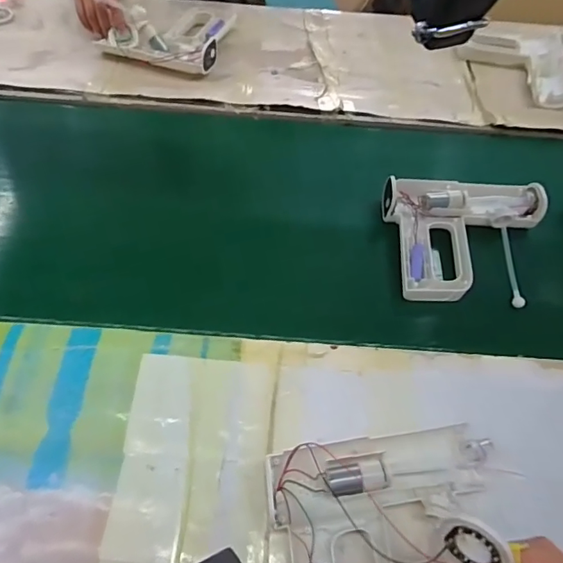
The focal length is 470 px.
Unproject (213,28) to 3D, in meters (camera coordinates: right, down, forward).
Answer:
(-0.125, -0.467, 0.868)

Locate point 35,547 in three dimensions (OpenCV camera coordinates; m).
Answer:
(-0.218, 0.236, 0.409)

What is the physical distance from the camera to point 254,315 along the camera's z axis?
0.81 meters

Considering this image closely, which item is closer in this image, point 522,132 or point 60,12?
point 522,132

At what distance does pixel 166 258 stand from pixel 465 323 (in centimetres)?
49.8

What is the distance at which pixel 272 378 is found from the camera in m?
0.51

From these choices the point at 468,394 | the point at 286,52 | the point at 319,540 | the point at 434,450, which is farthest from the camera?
the point at 286,52

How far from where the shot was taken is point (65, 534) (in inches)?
16.31

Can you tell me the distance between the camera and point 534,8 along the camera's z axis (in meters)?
1.21

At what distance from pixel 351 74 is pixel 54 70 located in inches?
20.31

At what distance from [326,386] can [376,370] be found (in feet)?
0.19

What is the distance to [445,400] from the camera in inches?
19.78

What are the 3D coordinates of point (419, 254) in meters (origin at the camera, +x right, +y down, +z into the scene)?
(0.175, -0.034, 0.604)

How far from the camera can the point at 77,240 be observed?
703 millimetres

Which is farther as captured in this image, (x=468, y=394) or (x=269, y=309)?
(x=269, y=309)

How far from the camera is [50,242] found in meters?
0.68

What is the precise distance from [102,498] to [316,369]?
0.24m

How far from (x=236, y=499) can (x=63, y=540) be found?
6.21 inches

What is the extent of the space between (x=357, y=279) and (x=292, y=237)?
13.1 cm

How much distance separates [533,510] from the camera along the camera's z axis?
0.46 meters

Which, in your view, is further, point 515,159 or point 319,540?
point 515,159

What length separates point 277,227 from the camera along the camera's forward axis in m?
0.81

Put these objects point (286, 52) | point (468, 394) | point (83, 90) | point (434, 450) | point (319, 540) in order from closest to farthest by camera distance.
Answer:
point (319, 540) < point (434, 450) < point (468, 394) < point (83, 90) < point (286, 52)
